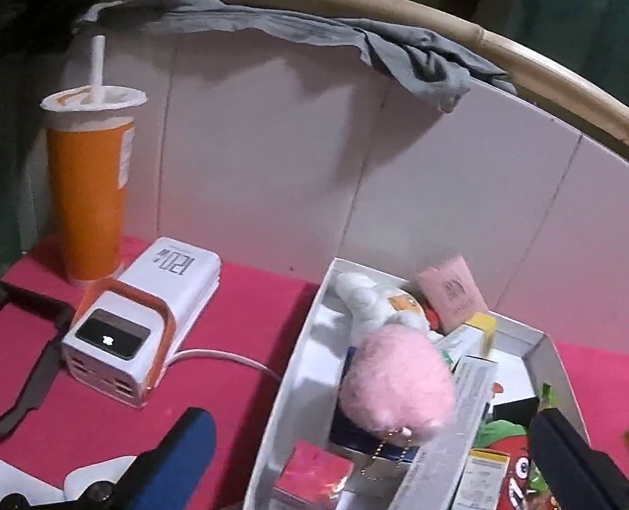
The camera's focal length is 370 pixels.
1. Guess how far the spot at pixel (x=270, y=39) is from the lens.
28.2 cm.
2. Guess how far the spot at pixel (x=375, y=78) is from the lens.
29.2 cm.
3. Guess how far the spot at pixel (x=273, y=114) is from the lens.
31.5 cm.
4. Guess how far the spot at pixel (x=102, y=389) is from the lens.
21.8 cm.
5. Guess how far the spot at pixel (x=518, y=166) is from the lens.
31.3 cm.
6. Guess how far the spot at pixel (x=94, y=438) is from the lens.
19.2 cm.
